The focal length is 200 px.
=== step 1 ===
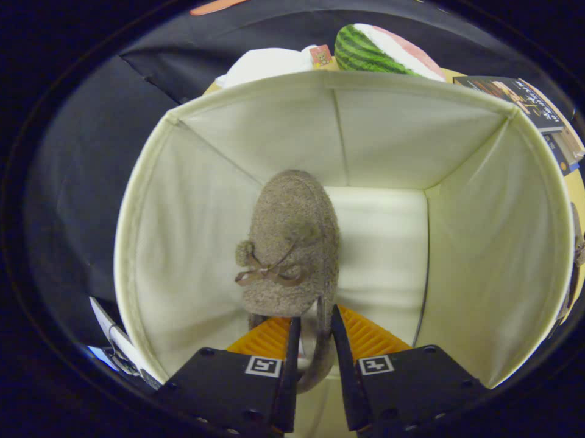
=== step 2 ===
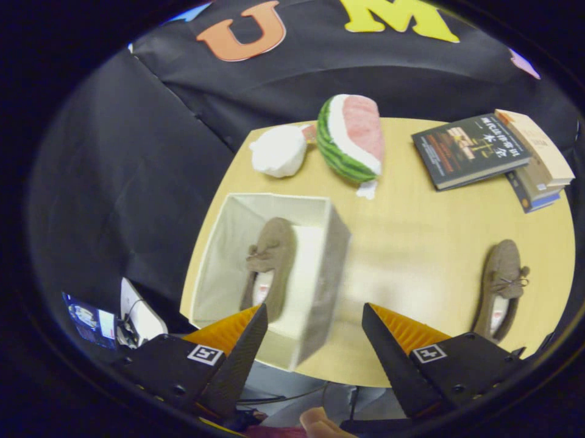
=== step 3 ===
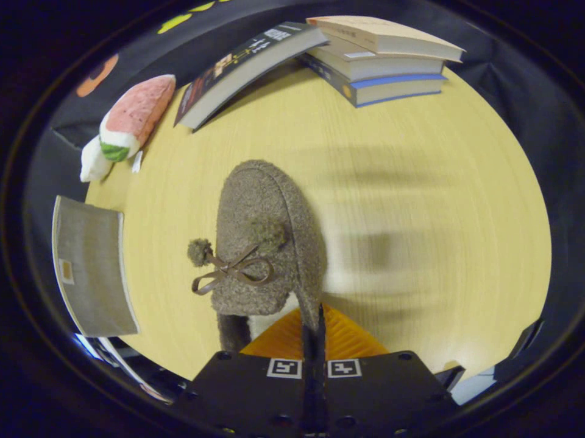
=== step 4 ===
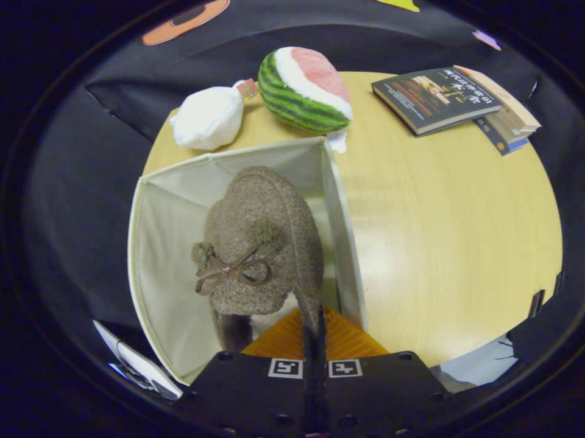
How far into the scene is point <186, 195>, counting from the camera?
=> 0.23m.
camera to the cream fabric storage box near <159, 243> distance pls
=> 0.19m.
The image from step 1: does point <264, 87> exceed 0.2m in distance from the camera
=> Nope.
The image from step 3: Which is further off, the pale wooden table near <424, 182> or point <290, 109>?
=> Point <290, 109>.
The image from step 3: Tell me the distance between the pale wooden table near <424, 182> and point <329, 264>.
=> 0.13m.
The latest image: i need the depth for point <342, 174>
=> 0.30m.
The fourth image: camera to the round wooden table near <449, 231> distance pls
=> 0.24m.
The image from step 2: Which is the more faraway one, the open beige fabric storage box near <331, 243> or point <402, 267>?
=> Point <402, 267>.
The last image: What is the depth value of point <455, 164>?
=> 0.26m.
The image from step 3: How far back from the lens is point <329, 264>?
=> 0.17m.
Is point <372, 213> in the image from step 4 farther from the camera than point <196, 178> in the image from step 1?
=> Yep.
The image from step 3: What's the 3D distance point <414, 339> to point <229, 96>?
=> 0.41m.
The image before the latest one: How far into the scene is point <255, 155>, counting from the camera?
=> 0.22m.
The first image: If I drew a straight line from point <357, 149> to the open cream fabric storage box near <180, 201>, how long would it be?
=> 0.13m.
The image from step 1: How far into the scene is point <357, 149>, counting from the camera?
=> 0.13m.
